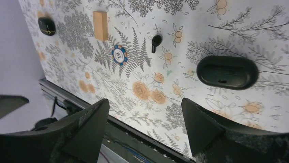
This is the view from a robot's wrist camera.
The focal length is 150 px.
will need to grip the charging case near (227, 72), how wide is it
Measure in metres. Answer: Approx. 0.038 metres
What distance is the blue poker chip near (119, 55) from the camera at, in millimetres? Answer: Approx. 285 millimetres
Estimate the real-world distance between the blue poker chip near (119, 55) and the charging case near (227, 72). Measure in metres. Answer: Approx. 0.191 metres
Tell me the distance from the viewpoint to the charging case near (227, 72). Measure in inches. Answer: Approx. 6.5 inches
